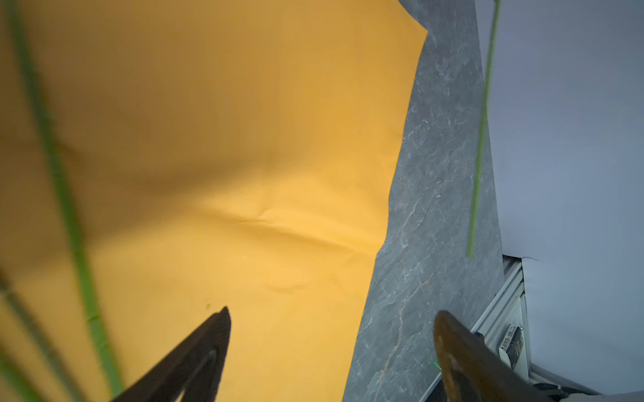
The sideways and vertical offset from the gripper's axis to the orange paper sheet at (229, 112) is 69 millimetres left and 65 millimetres up.
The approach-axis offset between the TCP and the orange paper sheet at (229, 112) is 117 millimetres.
